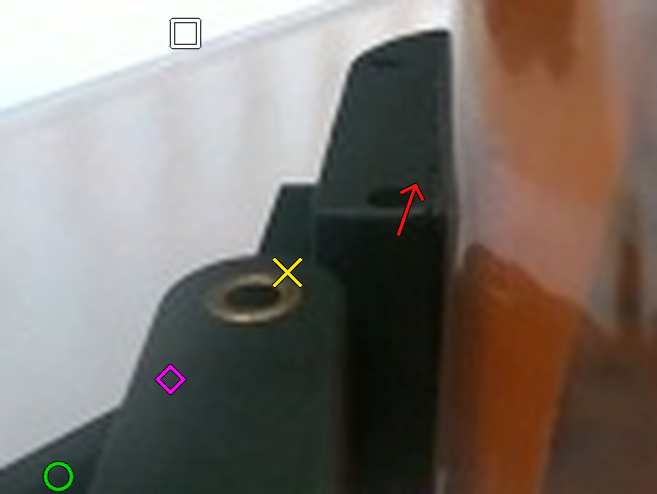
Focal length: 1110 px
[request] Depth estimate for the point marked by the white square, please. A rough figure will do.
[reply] The point marked by the white square sits about 314 mm away.
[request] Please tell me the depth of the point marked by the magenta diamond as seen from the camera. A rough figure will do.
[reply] Around 71 mm.
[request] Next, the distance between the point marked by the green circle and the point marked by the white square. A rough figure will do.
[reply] I'd say 253 mm.
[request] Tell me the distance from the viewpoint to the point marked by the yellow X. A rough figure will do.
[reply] About 82 mm.
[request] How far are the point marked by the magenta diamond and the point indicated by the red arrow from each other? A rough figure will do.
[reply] ~26 mm
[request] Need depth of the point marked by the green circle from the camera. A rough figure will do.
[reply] 73 mm or so.
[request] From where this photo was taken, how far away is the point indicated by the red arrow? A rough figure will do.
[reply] It's 87 mm away.
